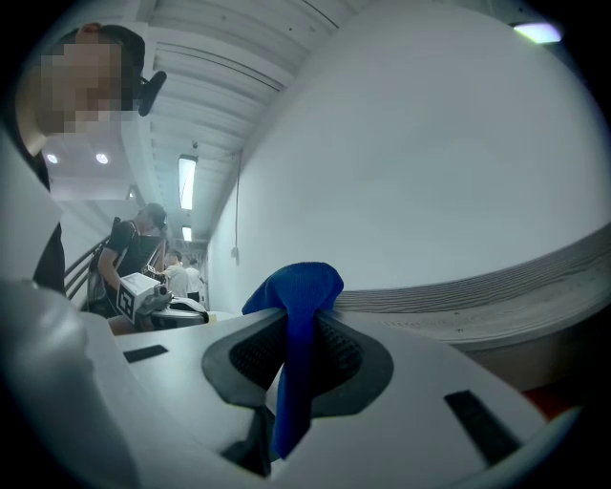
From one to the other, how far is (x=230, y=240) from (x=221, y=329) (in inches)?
62.15

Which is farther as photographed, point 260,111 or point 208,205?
point 208,205

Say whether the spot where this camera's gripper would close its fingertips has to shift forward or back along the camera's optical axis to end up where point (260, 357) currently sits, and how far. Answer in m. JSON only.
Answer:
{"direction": "back", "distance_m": 0.039}

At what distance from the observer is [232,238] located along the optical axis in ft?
4.56

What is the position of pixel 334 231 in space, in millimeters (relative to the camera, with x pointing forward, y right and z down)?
(424, 96, -21)

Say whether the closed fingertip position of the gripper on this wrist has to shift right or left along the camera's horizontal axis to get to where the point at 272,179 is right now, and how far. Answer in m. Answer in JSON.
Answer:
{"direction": "left", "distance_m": 0.168}

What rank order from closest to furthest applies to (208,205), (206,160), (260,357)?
1. (260,357)
2. (206,160)
3. (208,205)

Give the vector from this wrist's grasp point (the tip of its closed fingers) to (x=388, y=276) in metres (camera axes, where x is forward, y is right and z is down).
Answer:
(0.185, 0.200, 0.033)

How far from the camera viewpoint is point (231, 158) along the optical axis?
161.9 cm

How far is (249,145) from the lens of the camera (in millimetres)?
1297

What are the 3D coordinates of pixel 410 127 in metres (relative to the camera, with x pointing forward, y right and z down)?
(0.247, 0.263, -0.270)

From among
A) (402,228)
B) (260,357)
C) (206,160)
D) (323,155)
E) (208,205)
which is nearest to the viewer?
(260,357)

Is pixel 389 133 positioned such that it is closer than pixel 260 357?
No

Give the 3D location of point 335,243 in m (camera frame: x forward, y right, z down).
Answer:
(0.420, 0.098, 0.013)

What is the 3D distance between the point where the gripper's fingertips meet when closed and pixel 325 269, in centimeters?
3.8

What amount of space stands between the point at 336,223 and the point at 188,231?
12.806 feet

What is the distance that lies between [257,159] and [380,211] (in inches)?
42.43

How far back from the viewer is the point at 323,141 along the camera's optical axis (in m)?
0.48

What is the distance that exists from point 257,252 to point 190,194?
5.423 feet

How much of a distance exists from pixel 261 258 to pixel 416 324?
777 millimetres

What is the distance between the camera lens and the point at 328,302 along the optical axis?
0.338 ft

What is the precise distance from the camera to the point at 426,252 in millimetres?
234

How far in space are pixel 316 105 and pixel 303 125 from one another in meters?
0.12

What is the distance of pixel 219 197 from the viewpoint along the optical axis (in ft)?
7.91

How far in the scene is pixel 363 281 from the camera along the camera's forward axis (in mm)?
339

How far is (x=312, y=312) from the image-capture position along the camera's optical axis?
0.315 feet

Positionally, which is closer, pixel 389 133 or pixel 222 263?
pixel 389 133
